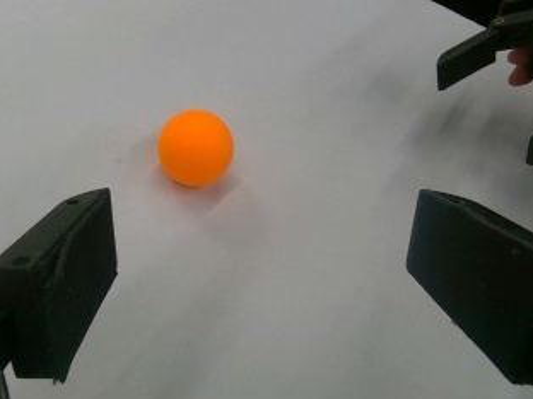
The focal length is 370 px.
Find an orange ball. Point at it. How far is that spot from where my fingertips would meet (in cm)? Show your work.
Where the fingertips would meet: at (257, 211), depth ≈ 11.2 cm
Orange ball: at (195, 140), depth ≈ 18.6 cm
Forward = object depth - fingertip depth = 18.6 - 11.2 = 7.4 cm
Right of the fingertips ≈ -2.4 cm
Down from the fingertips ≈ -3.4 cm
Total distance = √(forward² + right² + down²) = √(7.4² + (-2.4)² + (-3.4)²) = 8.5 cm
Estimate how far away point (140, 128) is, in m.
0.225
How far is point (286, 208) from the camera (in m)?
0.214
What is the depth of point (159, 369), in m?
0.154
